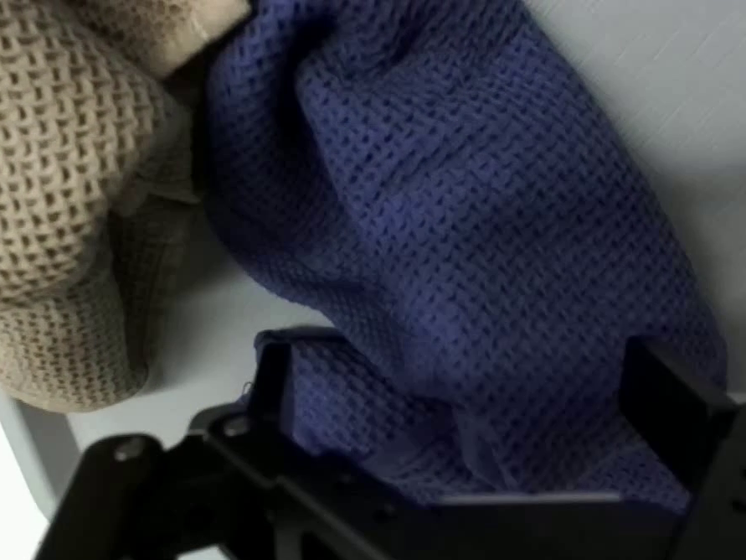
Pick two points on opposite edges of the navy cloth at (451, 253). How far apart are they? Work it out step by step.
Actual span ≈ 14.5 cm
Endpoints: (232, 253), (683, 253)
Span in the image = 683 - 232 = 451 px
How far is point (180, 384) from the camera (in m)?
0.25
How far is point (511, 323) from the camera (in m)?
0.16
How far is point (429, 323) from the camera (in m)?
0.16
